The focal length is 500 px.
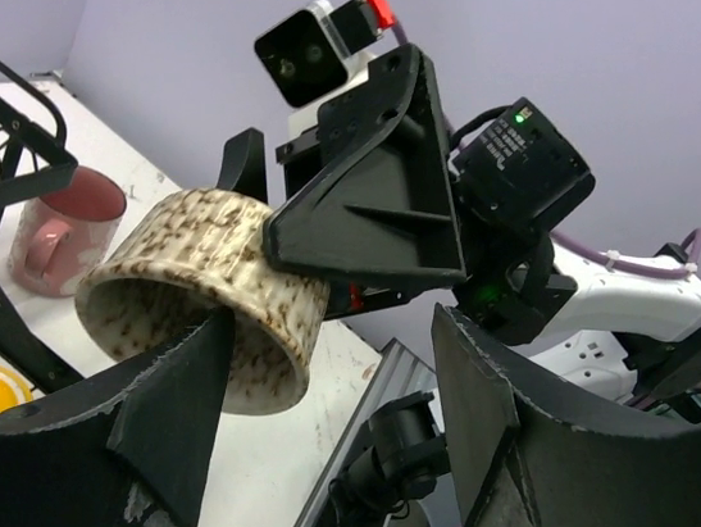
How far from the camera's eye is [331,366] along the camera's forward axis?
0.721 meters

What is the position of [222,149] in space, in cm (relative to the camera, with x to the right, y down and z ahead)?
(-21.3, -19.0, 83.3)

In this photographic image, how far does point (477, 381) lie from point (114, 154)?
0.815 meters

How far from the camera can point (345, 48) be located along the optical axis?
0.257m

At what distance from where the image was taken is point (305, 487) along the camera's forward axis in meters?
0.551

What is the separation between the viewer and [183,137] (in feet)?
2.778

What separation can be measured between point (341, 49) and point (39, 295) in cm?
44.9

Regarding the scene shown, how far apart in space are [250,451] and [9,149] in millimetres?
369

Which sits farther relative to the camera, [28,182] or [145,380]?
[28,182]

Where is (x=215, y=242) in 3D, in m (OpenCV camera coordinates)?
(-0.036, -0.006, 0.136)

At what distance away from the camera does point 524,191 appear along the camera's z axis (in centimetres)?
26.4

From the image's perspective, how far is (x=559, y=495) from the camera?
2.61 inches

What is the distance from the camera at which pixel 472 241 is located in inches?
11.68

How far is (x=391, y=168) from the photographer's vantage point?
0.196 m

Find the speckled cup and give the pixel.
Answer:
(201, 298)

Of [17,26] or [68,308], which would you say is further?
[17,26]

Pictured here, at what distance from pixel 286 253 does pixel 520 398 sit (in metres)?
0.081
